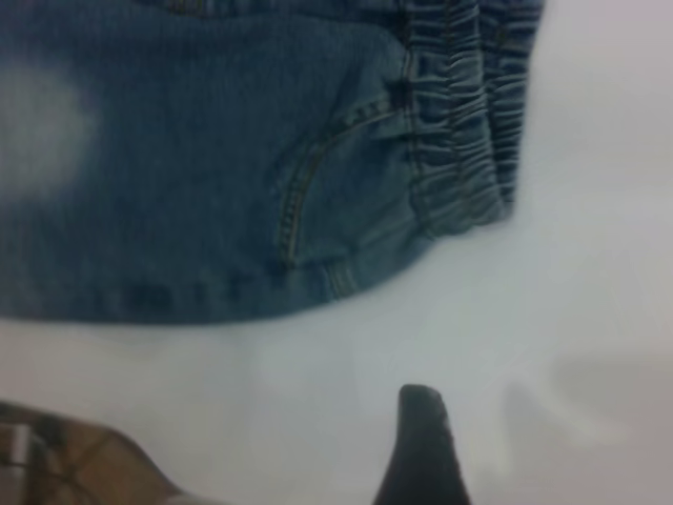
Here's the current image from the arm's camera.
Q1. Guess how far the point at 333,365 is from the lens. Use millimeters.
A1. The camera is 362mm from the point at 333,365.

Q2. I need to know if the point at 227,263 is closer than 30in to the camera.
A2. Yes

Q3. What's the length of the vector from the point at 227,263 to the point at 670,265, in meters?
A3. Looks like 0.237m.

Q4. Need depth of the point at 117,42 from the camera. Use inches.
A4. Roughly 16.4in from the viewpoint.

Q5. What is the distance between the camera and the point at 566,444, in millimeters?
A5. About 326mm.

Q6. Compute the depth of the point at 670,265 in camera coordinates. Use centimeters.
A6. I'd say 31.8cm.

